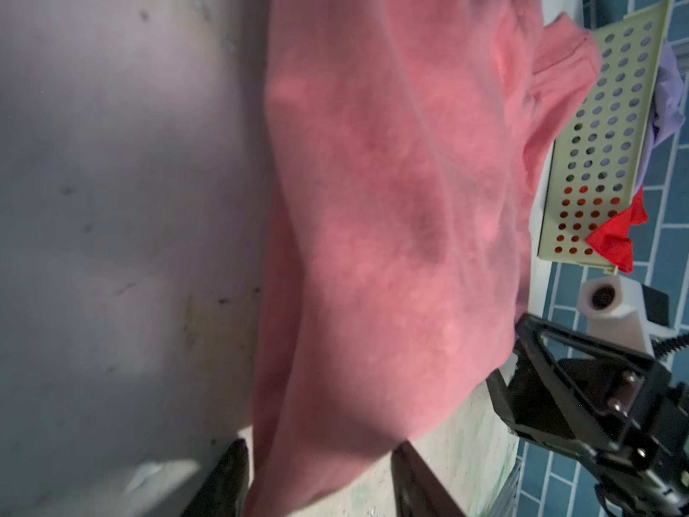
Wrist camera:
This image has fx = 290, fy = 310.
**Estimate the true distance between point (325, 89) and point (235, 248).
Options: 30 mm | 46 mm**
46 mm

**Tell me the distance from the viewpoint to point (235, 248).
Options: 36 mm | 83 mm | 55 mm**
83 mm

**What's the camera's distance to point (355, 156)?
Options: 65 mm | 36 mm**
65 mm

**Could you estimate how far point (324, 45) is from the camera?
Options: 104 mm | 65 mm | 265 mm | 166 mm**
65 mm

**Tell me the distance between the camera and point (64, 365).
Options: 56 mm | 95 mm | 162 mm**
56 mm

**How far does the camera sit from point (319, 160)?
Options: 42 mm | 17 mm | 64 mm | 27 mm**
64 mm

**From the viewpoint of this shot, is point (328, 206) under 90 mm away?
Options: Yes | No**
Yes

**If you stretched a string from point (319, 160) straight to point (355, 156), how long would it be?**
8 mm

